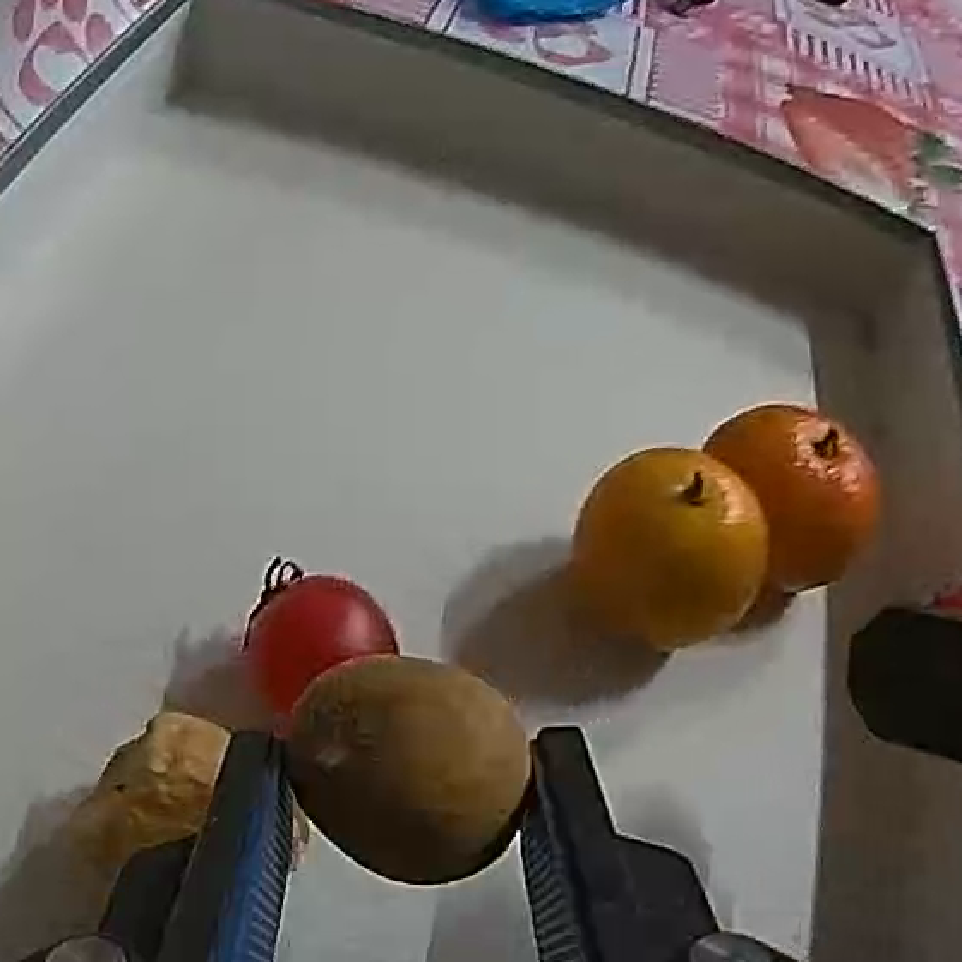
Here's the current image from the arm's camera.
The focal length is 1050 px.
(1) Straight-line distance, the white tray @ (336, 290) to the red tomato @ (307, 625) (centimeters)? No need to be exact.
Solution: About 10 centimeters.
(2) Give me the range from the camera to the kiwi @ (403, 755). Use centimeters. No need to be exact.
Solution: About 10 centimeters.
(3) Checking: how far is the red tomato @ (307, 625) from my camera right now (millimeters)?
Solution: About 153 millimeters.
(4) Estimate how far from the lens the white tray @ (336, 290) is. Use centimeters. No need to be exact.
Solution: About 23 centimeters.
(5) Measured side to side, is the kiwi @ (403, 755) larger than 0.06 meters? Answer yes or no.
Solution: No.
